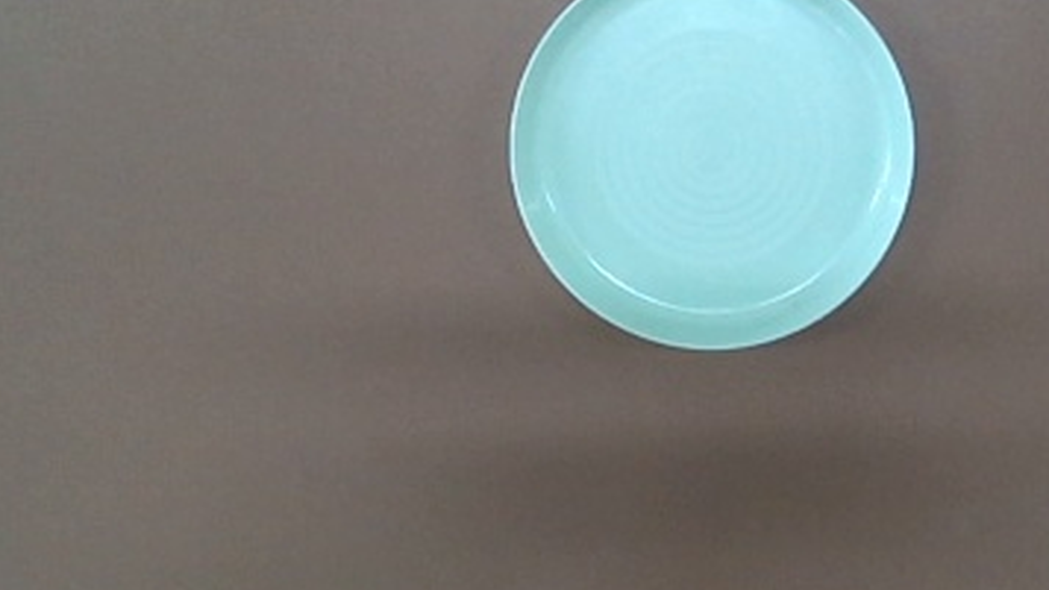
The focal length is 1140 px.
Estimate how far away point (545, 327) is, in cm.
55.4
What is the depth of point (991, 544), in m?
0.560
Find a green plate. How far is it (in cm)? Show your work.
Position in the image: (715, 148)
Edge pixels: (509, 149), (915, 149)
Size in the image = 915 - 509 = 406 px
Physical size ≈ 18.7 cm
Distance from the camera = focal length * physical size / size in the image = 1140 * 18.7 / 406 = 52.5 cm
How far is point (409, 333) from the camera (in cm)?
55.7
